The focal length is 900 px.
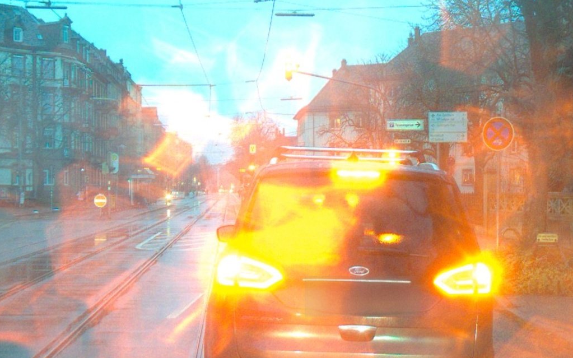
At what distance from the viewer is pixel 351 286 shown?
16.9 ft

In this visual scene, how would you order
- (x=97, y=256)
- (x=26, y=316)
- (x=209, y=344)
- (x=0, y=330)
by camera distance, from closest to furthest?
(x=209, y=344), (x=0, y=330), (x=26, y=316), (x=97, y=256)

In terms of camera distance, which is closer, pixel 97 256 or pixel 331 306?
pixel 331 306

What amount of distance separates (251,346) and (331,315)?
49 cm

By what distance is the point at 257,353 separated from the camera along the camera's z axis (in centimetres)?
515

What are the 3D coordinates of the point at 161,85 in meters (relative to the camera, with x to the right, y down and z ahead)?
(-6.53, -4.64, 47.41)

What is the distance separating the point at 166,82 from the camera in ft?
156

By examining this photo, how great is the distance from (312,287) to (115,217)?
141 feet

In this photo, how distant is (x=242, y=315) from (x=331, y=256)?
1.98 ft

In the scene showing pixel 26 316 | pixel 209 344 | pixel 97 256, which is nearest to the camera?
pixel 209 344

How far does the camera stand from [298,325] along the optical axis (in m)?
5.11

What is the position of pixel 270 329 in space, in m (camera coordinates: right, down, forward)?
(-0.09, 0.82, 5.16)

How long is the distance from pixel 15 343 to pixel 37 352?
0.47 metres

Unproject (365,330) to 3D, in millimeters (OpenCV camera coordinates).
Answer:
(447, 818, 5103)

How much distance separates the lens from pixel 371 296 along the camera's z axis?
16.9 ft

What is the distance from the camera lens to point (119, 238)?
4712 cm

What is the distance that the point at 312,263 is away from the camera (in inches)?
205

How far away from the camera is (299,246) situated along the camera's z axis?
533 centimetres

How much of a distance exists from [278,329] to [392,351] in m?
0.66

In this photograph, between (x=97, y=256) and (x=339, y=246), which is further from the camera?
(x=97, y=256)

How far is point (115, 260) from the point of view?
154ft

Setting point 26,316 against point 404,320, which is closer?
point 404,320

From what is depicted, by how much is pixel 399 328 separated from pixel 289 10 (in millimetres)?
34670
